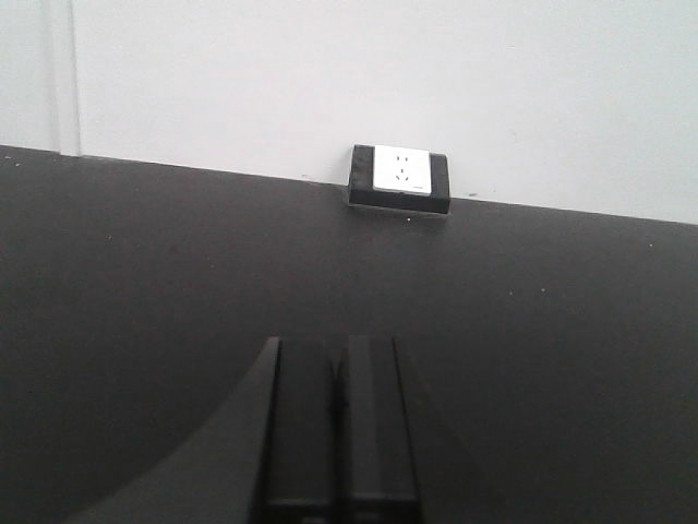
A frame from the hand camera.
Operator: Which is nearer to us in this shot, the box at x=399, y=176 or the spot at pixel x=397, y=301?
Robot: the spot at pixel x=397, y=301
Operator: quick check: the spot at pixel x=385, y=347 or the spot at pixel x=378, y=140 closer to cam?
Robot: the spot at pixel x=385, y=347
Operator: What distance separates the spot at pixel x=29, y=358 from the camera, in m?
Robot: around 0.376 m
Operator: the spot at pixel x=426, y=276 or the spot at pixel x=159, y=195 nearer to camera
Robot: the spot at pixel x=426, y=276
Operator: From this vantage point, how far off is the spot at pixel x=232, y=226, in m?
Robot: around 0.642 m
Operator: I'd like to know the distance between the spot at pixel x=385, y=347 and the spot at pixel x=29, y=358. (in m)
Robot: around 0.352 m
